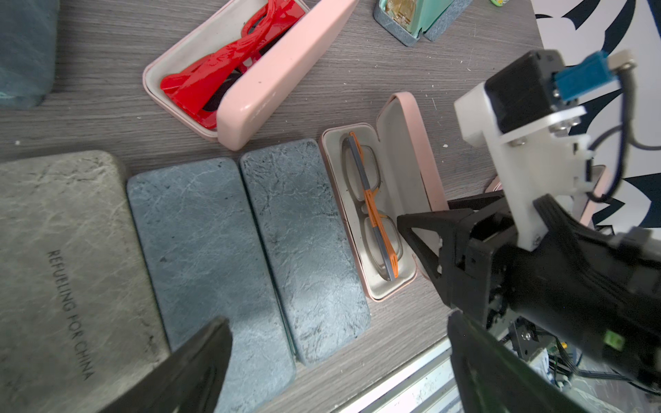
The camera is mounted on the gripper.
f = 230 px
Can you see whether the lid at (251, 101) or the grey case at (285, 177) is farther from the camera?
Answer:
the grey case
Planning a pinch grasp on the grey case at (285, 177): how wide is it?
Answer:
2.5 in
Tell me how far it is between the grey case at (285, 177) and the lid at (251, 101).
Answer:
2.4 in
